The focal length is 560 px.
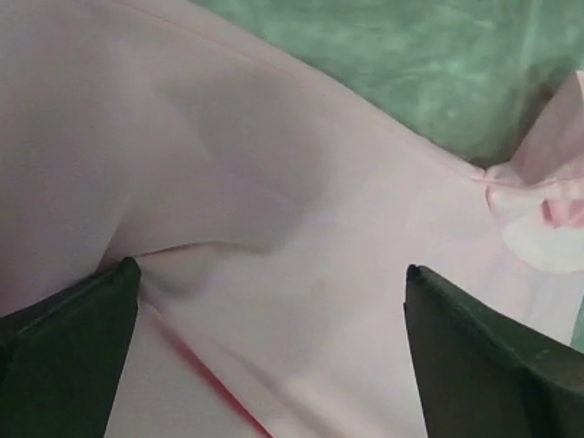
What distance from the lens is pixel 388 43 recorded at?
195 mm

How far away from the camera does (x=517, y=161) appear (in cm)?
26.7

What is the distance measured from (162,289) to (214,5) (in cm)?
7.8

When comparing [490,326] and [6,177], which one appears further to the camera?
[6,177]

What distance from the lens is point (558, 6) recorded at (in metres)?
0.265

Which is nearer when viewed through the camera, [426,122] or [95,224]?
[95,224]

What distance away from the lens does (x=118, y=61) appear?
5.26 inches

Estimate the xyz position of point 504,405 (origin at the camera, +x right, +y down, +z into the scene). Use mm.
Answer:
(30, 26, 80)

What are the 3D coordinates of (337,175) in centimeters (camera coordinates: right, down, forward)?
(1.6, -1.5, 19.2)

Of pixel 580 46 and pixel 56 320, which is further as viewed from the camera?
pixel 580 46

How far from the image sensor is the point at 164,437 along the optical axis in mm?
167

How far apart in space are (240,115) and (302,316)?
75mm

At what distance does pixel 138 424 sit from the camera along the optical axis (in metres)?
0.160

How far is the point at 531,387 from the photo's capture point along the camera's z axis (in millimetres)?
73

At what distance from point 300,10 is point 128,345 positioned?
0.107 m

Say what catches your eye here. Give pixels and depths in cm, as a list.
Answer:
- pink fabric [46,104]: 12.5 cm
- crumpled sleeve [576,168]: 25.3 cm

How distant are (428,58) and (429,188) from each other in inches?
2.01

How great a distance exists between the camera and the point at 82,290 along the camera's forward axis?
0.385 feet
